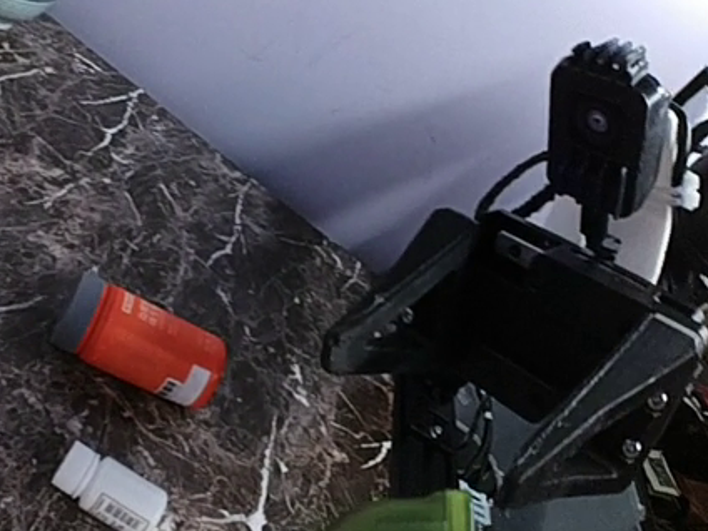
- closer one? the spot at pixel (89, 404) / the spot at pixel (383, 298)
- The spot at pixel (383, 298)
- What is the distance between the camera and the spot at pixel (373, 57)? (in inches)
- ~26.3 inches
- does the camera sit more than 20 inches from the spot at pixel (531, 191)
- Yes
